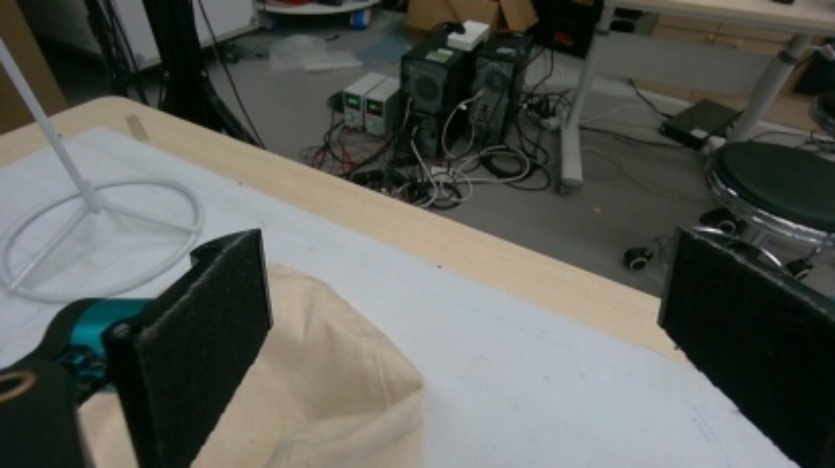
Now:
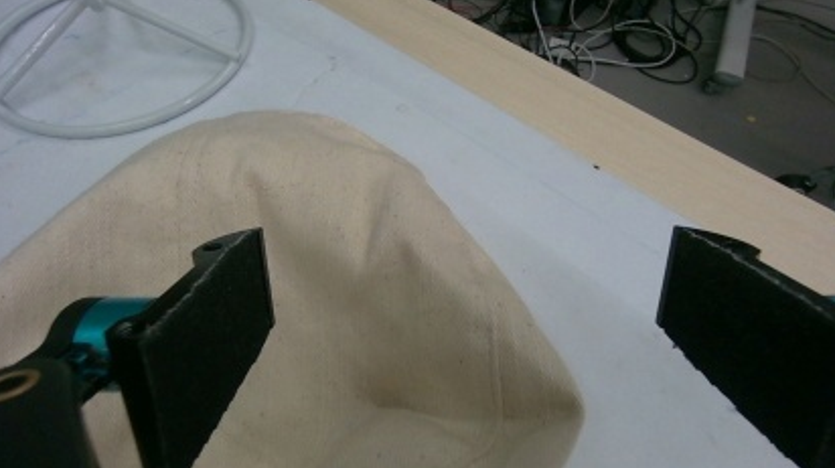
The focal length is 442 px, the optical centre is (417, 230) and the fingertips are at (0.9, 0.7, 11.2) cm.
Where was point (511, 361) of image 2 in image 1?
[387, 370]
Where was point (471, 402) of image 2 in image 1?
[372, 399]
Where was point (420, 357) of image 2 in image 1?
[341, 383]
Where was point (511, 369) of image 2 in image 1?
[388, 374]
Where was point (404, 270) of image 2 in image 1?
[326, 336]
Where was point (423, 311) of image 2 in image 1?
[339, 356]
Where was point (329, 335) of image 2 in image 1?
[287, 386]
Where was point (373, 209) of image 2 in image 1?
[305, 308]
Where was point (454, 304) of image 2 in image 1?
[354, 348]
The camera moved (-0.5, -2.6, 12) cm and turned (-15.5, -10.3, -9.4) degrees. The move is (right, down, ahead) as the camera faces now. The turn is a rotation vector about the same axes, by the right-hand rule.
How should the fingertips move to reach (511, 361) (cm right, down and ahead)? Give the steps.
Same point in image 1: (387, 370)
Lens distortion: small
Corrected for the turn = (387, 370) rotated by (15.5, 10.3, 9.4) degrees = (454, 246)
Disparity in y = 246 - 361 = -115 px
Pixels from centre = 246 - 230 = 16 px
Depth = (focal length * move down - pixels from centre * move ahead) / disparity = (442 * (-2.6) - 16 * 12) / (-115) = (-1149.2 - 192) / (-115) = -1341.2 / (-115) = 11.7 cm
Right of the camera = (x - centre x) * depth / focal length = (511 - 417) * 11.7 / 442 = 2.5 cm
Down from the camera = (y - centre y) * depth / focal length = (361 - 230) * 11.7 / 442 = 3.5 cm
Offset = (right, down, depth) - fingertips = (2.5, 3.5, 11.7) - (0.9, 0.7, 11.2) = (1.6, 2.8, 0.5) cm
Would closing now pinch that exact spot? no
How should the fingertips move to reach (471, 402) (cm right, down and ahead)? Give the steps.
Same point in image 1: (372, 399)
Lens distortion: small
Corrected for the turn = (372, 399) rotated by (15.5, 10.3, 9.4) degrees = (436, 269)
Disparity in y = 269 - 402 = -133 px
Pixels from centre = 269 - 230 = 39 px
Depth = (focal length * move down - pixels from centre * move ahead) / disparity = (442 * (-2.6) - 39 * 12) / (-133) = (-1149.2 - 468) / (-133) = -1617.2 / (-133) = 12.2 cm
Right of the camera = (x - centre x) * depth / focal length = (471 - 417) * 12.2 / 442 = 1.5 cm
Down from the camera = (y - centre y) * depth / focal length = (402 - 230) * 12.2 / 442 = 4.7 cm
Offset = (right, down, depth) - fingertips = (1.5, 4.7, 12.2) - (0.9, 0.7, 11.2) = (0.6, 4.0, 1.0) cm
Would closing now pinch that exact spot? no
